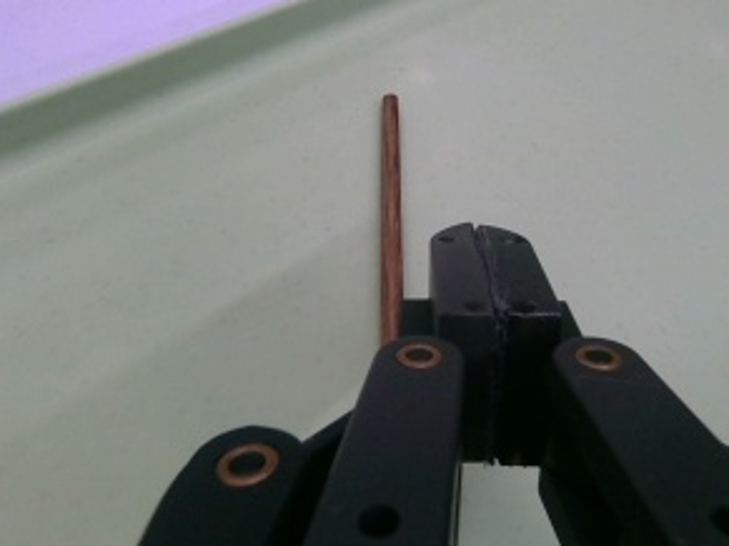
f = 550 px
* **measured depth of the spot at (334, 512):** 5.0 cm.
* **camera depth of the spot at (539, 123):** 16.8 cm.
* **viewer distance to the spot at (111, 256):** 13.0 cm.
* **the spot at (146, 121) depth estimate:** 14.6 cm.
